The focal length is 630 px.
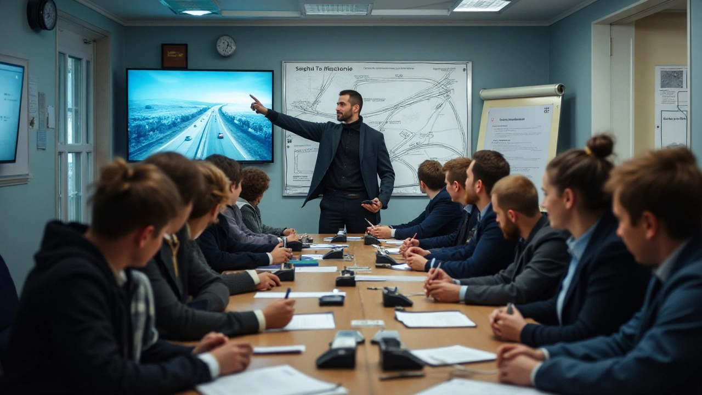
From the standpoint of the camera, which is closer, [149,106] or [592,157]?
[592,157]

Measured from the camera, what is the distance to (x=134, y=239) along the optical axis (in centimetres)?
130

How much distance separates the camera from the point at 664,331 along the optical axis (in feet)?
4.08

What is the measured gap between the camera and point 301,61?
623 cm

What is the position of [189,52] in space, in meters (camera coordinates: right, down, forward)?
(-1.61, -1.44, 6.25)

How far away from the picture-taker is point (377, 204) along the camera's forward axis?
503 cm

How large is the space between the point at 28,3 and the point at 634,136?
4896 millimetres

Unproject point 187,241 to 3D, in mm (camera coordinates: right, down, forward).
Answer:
(-580, 155, 2223)

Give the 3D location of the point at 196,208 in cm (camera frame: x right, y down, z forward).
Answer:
(-53, 4, 214)

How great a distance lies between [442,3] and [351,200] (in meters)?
2.01

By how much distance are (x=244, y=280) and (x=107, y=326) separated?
1.32 metres

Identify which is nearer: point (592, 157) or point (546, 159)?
point (592, 157)

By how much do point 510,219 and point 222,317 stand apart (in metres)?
1.19

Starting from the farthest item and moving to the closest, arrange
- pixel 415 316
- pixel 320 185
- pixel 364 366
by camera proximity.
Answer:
pixel 320 185
pixel 415 316
pixel 364 366

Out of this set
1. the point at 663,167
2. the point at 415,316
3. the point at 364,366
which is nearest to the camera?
the point at 663,167

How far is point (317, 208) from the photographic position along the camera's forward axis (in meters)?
6.37

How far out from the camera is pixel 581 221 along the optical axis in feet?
5.97

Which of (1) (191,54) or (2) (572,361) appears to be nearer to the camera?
(2) (572,361)

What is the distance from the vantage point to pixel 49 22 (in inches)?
184

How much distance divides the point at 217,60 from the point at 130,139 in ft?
3.78

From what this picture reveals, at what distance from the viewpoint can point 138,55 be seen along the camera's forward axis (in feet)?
20.5

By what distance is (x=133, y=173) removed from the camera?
1.29 m

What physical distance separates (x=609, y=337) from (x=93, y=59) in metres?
5.58
